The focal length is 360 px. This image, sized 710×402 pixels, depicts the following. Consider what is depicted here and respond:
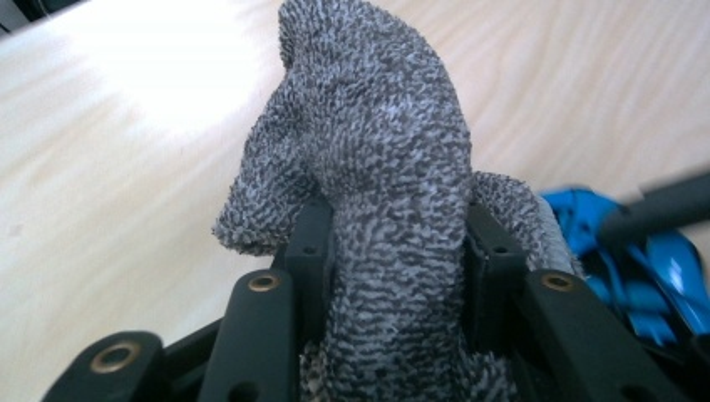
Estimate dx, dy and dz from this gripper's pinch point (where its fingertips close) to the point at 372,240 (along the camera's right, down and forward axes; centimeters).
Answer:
(-0.6, 0.0, -4.8)

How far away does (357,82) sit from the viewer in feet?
0.25

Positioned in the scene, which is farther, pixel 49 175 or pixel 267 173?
pixel 49 175

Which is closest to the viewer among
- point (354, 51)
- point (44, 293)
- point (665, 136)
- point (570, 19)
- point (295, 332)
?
point (295, 332)

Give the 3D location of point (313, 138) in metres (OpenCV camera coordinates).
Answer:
(-0.009, -0.014, 0.082)

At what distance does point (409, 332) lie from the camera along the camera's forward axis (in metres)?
0.06

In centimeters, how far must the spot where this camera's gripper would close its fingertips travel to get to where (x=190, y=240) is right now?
9.4

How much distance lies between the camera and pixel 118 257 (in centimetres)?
15.4

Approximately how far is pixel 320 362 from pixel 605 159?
185 mm

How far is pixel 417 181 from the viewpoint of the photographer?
0.217 ft

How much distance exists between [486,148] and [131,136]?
0.600ft

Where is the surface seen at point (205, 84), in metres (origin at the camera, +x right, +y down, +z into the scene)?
(-0.085, -0.066, 0.204)

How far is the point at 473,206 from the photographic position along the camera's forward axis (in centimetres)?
8.3

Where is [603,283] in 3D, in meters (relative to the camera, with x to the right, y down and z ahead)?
(0.088, 0.029, 0.128)

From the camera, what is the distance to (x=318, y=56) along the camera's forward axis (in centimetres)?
8.4

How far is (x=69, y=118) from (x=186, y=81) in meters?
0.06

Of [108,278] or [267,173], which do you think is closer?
[267,173]

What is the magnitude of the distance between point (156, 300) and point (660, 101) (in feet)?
0.92

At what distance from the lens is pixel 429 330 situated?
6.4 centimetres

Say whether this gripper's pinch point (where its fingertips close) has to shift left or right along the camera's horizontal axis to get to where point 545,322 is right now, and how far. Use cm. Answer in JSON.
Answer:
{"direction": "right", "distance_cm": 2.0}

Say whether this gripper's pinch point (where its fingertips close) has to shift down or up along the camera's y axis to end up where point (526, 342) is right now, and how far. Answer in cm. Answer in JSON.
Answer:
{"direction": "down", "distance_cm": 1.7}

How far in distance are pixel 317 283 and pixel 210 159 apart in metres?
0.14

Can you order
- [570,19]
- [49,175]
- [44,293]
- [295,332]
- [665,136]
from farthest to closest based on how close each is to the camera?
[570,19] → [665,136] → [49,175] → [44,293] → [295,332]

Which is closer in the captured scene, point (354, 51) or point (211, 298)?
point (354, 51)

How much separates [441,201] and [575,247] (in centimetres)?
9.9

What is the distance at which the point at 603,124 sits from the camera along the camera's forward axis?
197 millimetres

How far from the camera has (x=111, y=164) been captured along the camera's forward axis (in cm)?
17.7
